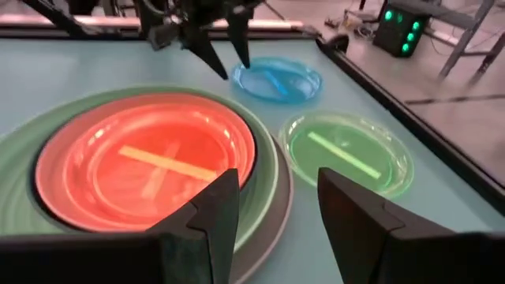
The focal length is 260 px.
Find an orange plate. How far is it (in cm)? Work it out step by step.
Position in the image: (134, 157)
Edges: (44, 202), (238, 116)
Size in the image = sqrt((238 - 44)**2 + (202 - 116)**2) = 212 px
Actual size ~ 18.2 cm
Distance = focal length * actual size / size in the image = 260 * 18.2 / 212 = 22.3 cm
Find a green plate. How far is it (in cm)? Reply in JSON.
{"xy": [24, 218], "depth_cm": 19.8}
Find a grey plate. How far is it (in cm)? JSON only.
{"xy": [251, 255], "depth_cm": 18.8}
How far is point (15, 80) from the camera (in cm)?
36.6
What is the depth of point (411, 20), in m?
2.815
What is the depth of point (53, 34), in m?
0.477
